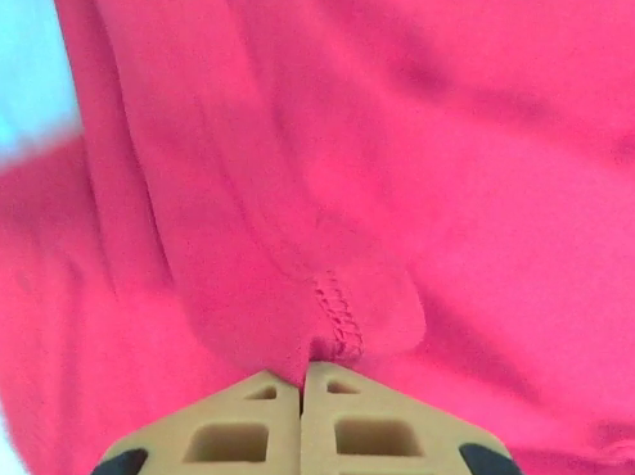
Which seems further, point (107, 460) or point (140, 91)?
point (140, 91)

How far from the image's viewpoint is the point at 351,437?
0.075 m

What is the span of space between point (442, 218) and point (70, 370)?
0.127 metres

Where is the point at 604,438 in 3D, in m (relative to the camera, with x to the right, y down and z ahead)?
(0.102, 0.071, 0.186)

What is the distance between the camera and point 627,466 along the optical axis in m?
0.188

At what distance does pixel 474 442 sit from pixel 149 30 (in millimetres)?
132

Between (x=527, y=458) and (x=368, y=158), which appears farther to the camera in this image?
(x=527, y=458)

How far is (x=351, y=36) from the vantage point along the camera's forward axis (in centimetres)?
14.8

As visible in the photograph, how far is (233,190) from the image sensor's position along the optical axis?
0.146 metres

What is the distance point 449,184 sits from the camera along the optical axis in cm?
15.7

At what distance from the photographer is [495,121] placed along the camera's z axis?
0.511 ft

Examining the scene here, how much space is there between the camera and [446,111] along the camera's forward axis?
15.4 centimetres

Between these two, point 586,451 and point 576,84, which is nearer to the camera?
point 576,84

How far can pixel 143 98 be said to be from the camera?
0.141m

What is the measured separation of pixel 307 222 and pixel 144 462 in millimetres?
95

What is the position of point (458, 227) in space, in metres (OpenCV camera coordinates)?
(0.044, -0.003, 0.161)

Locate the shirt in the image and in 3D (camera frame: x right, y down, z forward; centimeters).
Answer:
(468, 94), at (4.6, -4.4, 15.3)

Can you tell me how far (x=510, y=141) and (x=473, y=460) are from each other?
0.386 ft
